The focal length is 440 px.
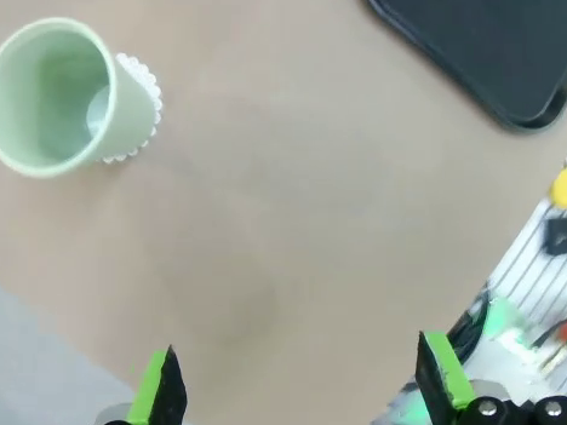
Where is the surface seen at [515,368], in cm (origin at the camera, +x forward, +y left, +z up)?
(48.8, -29.6, -20.3)

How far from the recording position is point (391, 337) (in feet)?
1.358

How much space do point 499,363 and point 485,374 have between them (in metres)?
0.025

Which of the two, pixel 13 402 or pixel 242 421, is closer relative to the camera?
pixel 242 421

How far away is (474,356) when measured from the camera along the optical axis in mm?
546

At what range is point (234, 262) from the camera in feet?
1.273

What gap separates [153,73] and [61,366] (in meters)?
1.148

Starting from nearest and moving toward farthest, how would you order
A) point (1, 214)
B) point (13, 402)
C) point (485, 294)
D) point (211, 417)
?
point (1, 214)
point (211, 417)
point (485, 294)
point (13, 402)

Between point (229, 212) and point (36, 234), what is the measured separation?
0.605 feet

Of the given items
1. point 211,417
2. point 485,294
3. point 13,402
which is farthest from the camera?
point 13,402

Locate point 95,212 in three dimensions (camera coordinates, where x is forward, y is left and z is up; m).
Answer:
(0.369, 0.168, 0.000)

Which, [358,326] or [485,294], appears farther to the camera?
[485,294]

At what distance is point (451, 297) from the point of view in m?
0.416

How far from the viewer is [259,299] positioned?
39.5 centimetres

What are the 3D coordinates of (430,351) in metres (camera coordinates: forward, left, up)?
(0.126, -0.045, -0.043)

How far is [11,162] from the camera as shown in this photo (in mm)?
208

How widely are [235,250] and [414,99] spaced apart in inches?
8.40

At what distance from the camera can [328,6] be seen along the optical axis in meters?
0.367

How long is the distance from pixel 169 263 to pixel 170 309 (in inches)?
1.70

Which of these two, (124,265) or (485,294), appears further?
(485,294)

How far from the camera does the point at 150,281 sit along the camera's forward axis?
0.382 metres

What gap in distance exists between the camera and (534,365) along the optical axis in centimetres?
50.2

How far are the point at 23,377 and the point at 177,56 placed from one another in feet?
4.158
